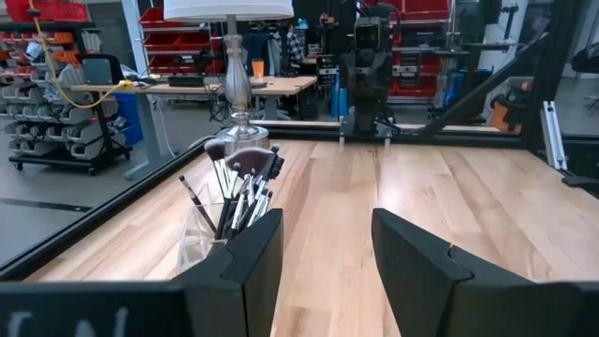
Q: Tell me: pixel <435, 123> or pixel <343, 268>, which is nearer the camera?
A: pixel <343, 268>
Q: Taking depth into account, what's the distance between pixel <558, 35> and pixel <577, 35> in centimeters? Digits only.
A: 3.3
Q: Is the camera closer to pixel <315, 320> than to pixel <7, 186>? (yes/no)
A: yes
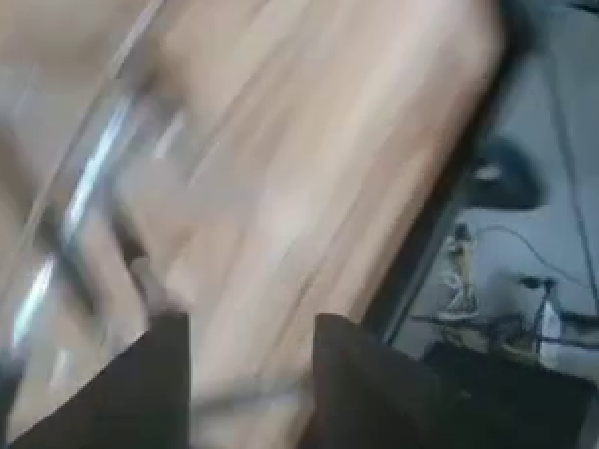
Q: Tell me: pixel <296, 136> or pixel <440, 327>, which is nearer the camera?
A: pixel <296, 136>
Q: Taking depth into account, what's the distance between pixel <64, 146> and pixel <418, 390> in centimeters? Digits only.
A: 19.0
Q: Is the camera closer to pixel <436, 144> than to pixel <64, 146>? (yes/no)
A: no
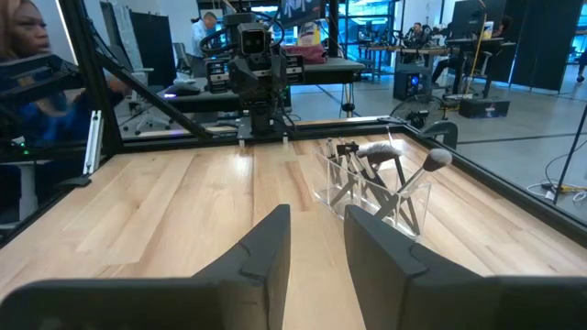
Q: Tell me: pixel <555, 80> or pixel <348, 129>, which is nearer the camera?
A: pixel <348, 129>
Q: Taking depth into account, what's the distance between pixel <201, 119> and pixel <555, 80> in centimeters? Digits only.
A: 515.5
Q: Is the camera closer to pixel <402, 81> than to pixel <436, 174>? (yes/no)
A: no
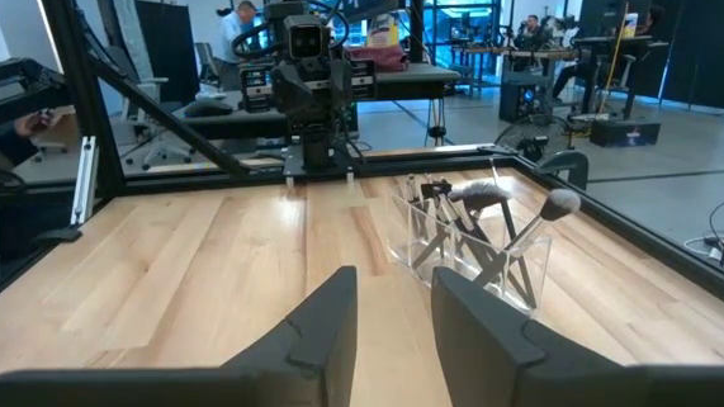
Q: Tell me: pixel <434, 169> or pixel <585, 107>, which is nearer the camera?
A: pixel <434, 169>
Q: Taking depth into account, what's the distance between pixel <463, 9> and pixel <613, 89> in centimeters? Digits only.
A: 175.4
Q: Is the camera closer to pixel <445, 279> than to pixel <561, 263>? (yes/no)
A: yes
